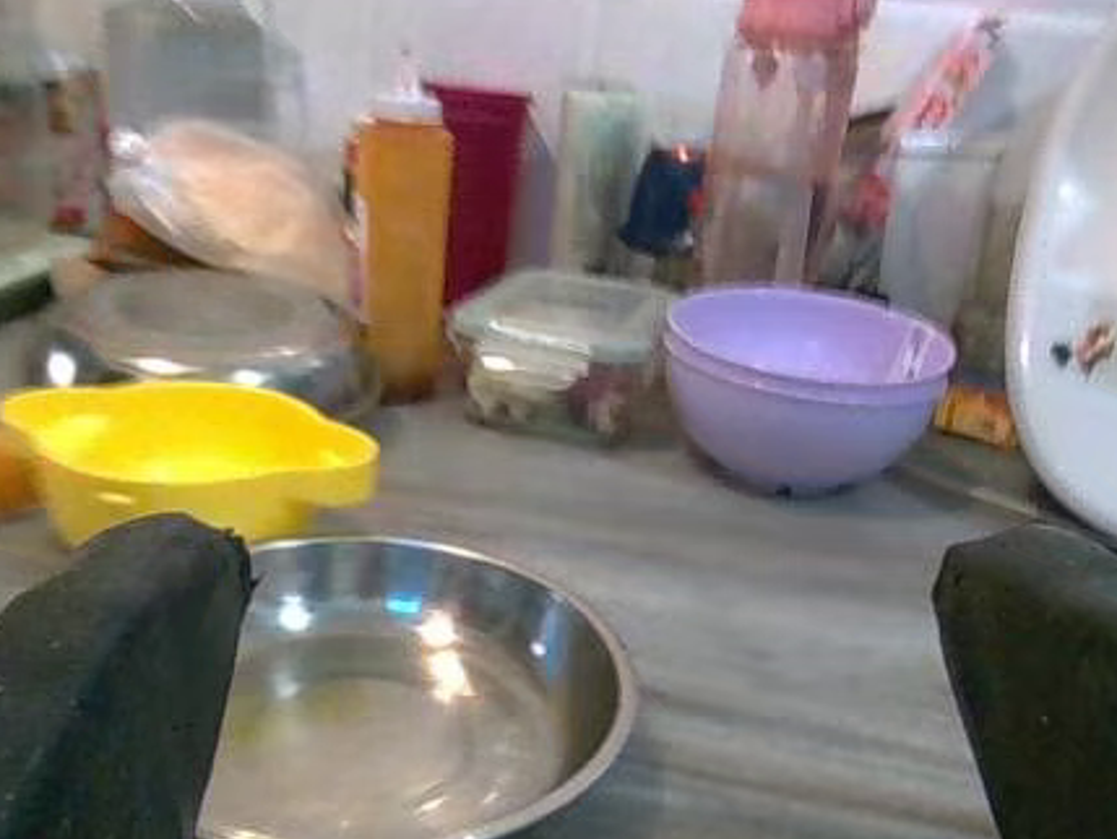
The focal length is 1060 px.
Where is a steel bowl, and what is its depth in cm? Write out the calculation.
Location: (154, 324)
Edge pixels: (42, 317), (368, 356)
Span in pixels = sqrt((368 - 42)**2 + (356 - 317)**2) = 328 px
Physical span ~ 15.2 cm
Depth = focal length * physical span / span in pixels = 1060 * 15.2 / 328 = 49.1 cm
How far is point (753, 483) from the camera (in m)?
0.510
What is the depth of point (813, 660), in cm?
37.0
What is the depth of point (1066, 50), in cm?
65.1
